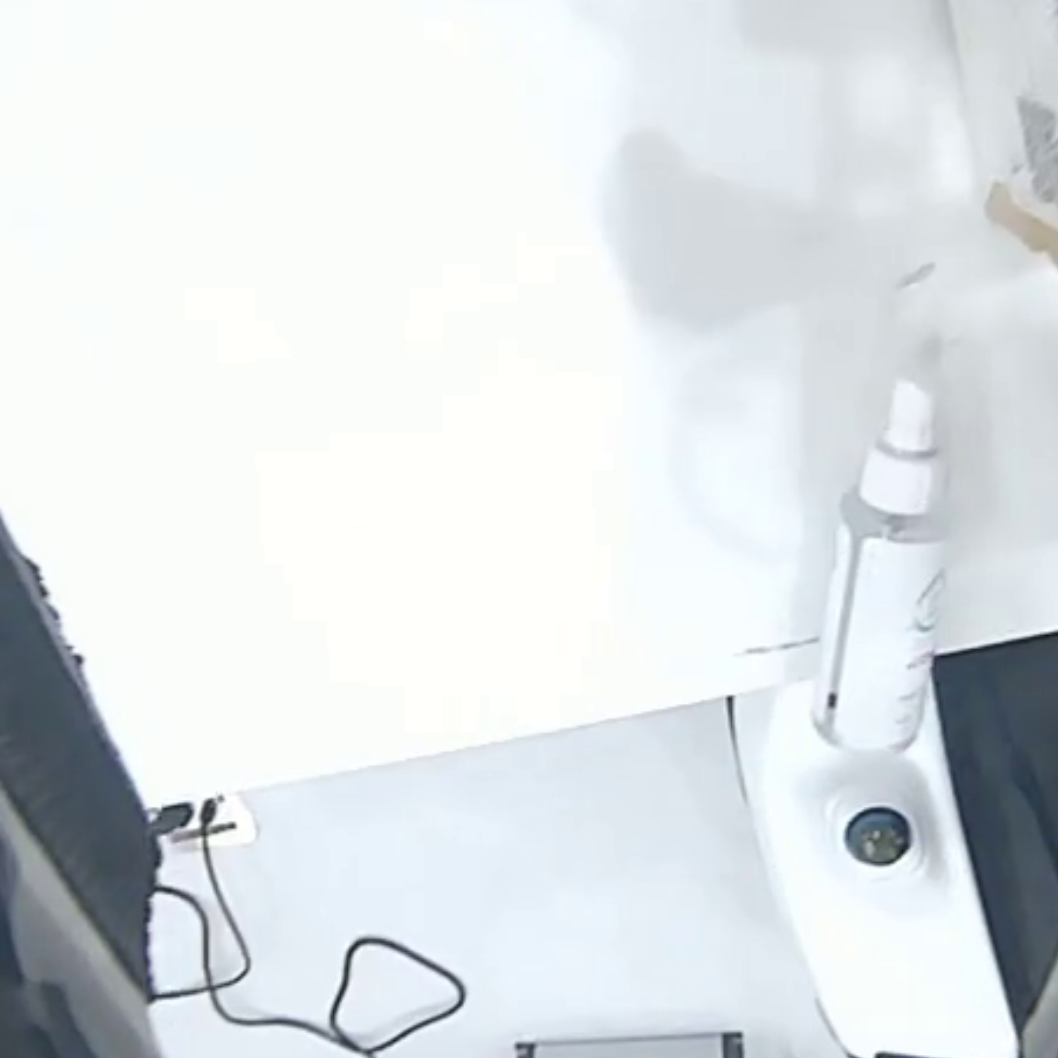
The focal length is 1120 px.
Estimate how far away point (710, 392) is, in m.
0.38
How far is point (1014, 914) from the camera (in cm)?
88.3
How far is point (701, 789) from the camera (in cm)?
124.8
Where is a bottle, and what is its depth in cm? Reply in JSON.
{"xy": [883, 598], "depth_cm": 37.5}
